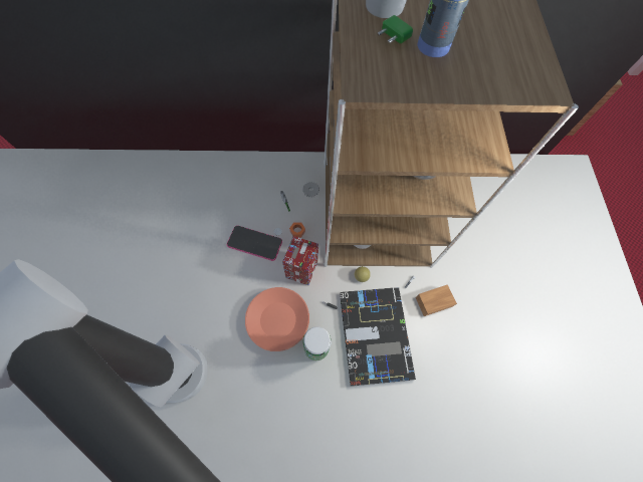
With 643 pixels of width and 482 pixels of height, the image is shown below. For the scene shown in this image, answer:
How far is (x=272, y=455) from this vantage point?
81.7 cm

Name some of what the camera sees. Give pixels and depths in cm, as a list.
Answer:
- plate (276, 319): 93.4 cm
- phone (254, 243): 101.3 cm
- charger (396, 29): 48.4 cm
- block (435, 300): 93.1 cm

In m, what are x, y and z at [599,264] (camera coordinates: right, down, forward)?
(0.780, 0.066, 1.021)

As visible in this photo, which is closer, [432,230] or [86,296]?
[432,230]

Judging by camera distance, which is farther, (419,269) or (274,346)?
(419,269)

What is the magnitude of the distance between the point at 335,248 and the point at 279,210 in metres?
0.203

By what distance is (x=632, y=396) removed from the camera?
0.884 meters

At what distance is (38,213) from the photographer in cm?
104.4

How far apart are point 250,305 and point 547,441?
76.7 cm

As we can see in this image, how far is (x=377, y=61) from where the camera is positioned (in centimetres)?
48.1

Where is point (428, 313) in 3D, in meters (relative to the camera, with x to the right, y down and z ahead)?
(0.271, 0.184, 0.921)

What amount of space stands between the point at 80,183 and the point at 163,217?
286 millimetres

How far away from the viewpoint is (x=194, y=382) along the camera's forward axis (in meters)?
0.842

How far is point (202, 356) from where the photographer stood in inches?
34.24

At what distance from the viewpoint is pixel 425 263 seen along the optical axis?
998 mm

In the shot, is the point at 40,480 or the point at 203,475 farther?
the point at 40,480

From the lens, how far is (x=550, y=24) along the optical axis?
0.910 metres

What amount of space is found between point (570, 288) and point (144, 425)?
41.45 inches
